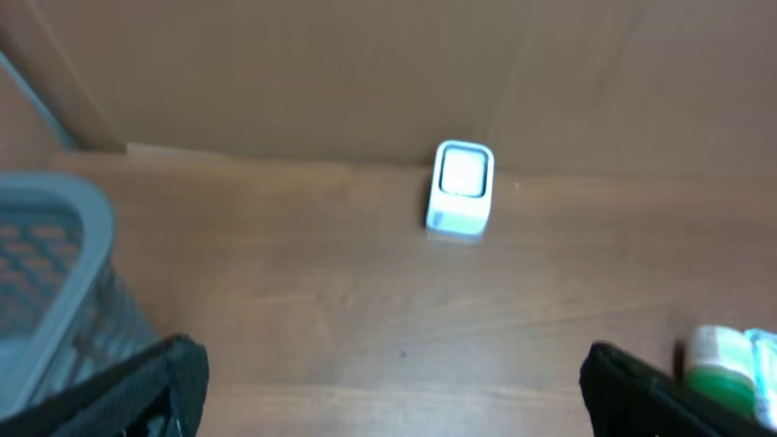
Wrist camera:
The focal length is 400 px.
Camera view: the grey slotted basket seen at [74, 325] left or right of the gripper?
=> left
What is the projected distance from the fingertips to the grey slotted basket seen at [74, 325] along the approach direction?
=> 11.4 cm
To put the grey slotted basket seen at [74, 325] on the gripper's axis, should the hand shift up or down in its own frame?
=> down
